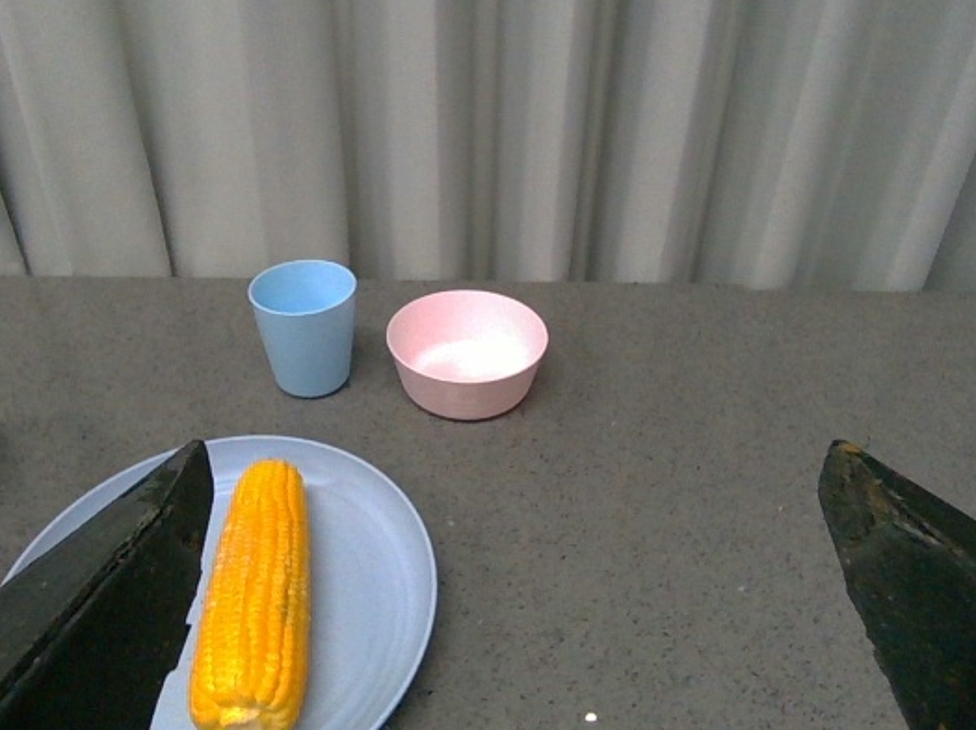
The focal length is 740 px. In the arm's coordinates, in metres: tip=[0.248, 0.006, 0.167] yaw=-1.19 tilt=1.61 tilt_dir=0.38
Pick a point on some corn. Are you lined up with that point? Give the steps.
Corn: pixel (250, 651)
Where the gripper would land if it went straight down: below the image
Offset right in the image ≈ -0.096 m
Offset up in the image ≈ 0.135 m
Image right, in the arm's axes = (cos(yaw), sin(yaw)) = (cos(-1.19), sin(-1.19)) = (0.372, -0.928)
Image up, in the arm's axes = (-sin(yaw), cos(yaw)) = (0.928, 0.372)
Move = offset right × image right + offset up × image up = -0.096 × (0.372, -0.928) + 0.135 × (0.928, 0.372) = (0.090, 0.139) m
Goal = tip + move = (0.248, 0.006) + (0.090, 0.139) = (0.338, 0.145) m
Length of the move = √(0.090² + 0.139²) = 0.166 m
Lined up (within 0.02 m)? 0.166 ≥ 0.02, so no
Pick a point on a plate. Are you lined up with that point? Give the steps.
Plate: pixel (374, 576)
Where the gripper would land if it went straight down: below the image
Offset right in the image ≈ -0.049 m
Offset up in the image ≈ 0.209 m
Image right, in the arm's axes = (cos(yaw), sin(yaw)) = (cos(-1.19), sin(-1.19)) = (0.372, -0.928)
Image up, in the arm's axes = (-sin(yaw), cos(yaw)) = (0.928, 0.372)
Move = offset right × image right + offset up × image up = -0.049 × (0.372, -0.928) + 0.209 × (0.928, 0.372) = (0.176, 0.123) m
Goal = tip + move = (0.248, 0.006) + (0.176, 0.123) = (0.424, 0.129) m
Length of the move = √(0.176² + 0.123²) = 0.215 m
Lined up (within 0.02 m)? 0.215 ≥ 0.02, so no
